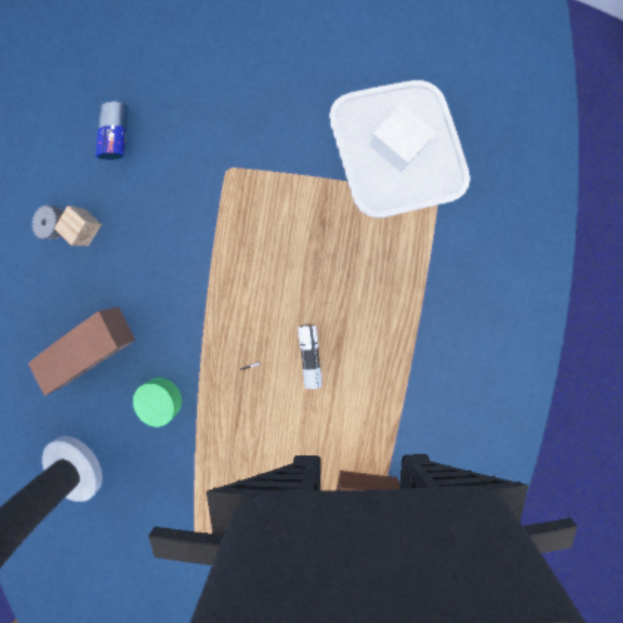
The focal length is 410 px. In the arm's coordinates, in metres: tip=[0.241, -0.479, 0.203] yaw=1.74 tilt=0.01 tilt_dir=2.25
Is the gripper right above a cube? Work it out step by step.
Cube: pixel (401, 138)
Going straight down, the gripper lands at: (342, 341)
Error right in the picture ≈ 0.054 m
Error up in the picture ≈ 0.201 m
Picture right, in the arm's axes = (cos(yaw), sin(yaw)) = (cos(1.74), sin(1.74)) = (-0.168, 0.986)
Picture up, in the arm's axes = (-sin(yaw), cos(yaw)) = (-0.986, -0.168)
Move = error right × picture right + error up × picture up = 0.054 × (-0.168, 0.986) + 0.201 × (-0.986, -0.168) = (-0.207, 0.019) m
New position = tip + move = (0.241, -0.479) + (-0.207, 0.019) = (0.034, -0.460) m
Distance to move = √((-0.207)² + 0.019²) = 0.208 m
Lined up (within 0.02 m)? 0.208 ≥ 0.02, so no
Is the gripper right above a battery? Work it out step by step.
Battery: pixel (310, 356)
Going straight down, the gripper lands at: (342, 341)
Error right in the picture ≈ -0.032 m
Error up in the picture ≈ -0.013 m
Picture right, in the arm's axes = (cos(yaw), sin(yaw)) = (cos(1.74), sin(1.74)) = (-0.168, 0.986)
Picture up, in the arm's axes = (-sin(yaw), cos(yaw)) = (-0.986, -0.168)
Move = error right × picture right + error up × picture up = -0.032 × (-0.168, 0.986) + (-0.013) × (-0.986, -0.168) = (0.018, -0.029) m
New position = tip + move = (0.241, -0.479) + (0.018, -0.029) = (0.259, -0.508) m
Distance to move = √(0.018² + (-0.029)²) = 0.034 m
Lined up (within 0.02 m)? 0.034 ≥ 0.02, so no
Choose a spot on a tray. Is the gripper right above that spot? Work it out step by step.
Tray: pixel (381, 178)
Going straight down, the gripper lands at: (342, 341)
Error right in the picture ≈ 0.040 m
Error up in the picture ≈ 0.171 m
Picture right, in the arm's axes = (cos(yaw), sin(yaw)) = (cos(1.74), sin(1.74)) = (-0.168, 0.986)
Picture up, in the arm's axes = (-sin(yaw), cos(yaw)) = (-0.986, -0.168)
Move = error right × picture right + error up × picture up = 0.040 × (-0.168, 0.986) + 0.171 × (-0.986, -0.168) = (-0.175, 0.011) m
New position = tip + move = (0.241, -0.479) + (-0.175, 0.011) = (0.066, -0.468) m
Distance to move = √((-0.175)² + 0.011²) = 0.175 m
Lined up (within 0.02 m)? 0.175 ≥ 0.02, so no
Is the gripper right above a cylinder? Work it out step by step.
Cylinder: pixel (157, 401)
Going straight down, the gripper lands at: (342, 341)
Error right in the picture ≈ -0.199 m
Error up in the picture ≈ -0.062 m
Picture right, in the arm's axes = (cos(yaw), sin(yaw)) = (cos(1.74), sin(1.74)) = (-0.168, 0.986)
Picture up, in the arm's axes = (-sin(yaw), cos(yaw)) = (-0.986, -0.168)
Move = error right × picture right + error up × picture up = -0.199 × (-0.168, 0.986) + (-0.062) × (-0.986, -0.168) = (0.095, -0.186) m
New position = tip + move = (0.241, -0.479) + (0.095, -0.186) = (0.336, -0.665) m
Distance to move = √(0.095² + (-0.186)²) = 0.209 m
Lined up (within 0.02 m)? 0.209 ≥ 0.02, so no
